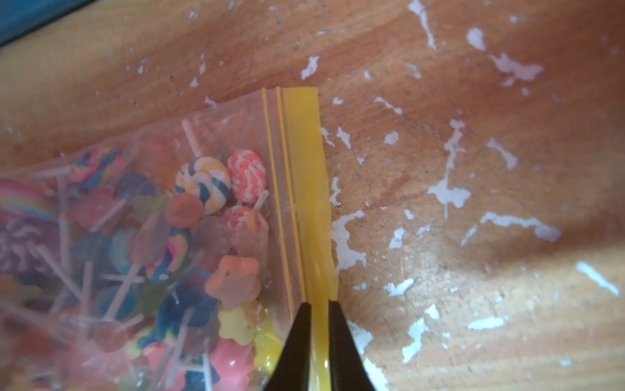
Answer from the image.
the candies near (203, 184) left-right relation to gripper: Left
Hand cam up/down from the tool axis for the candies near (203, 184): Up
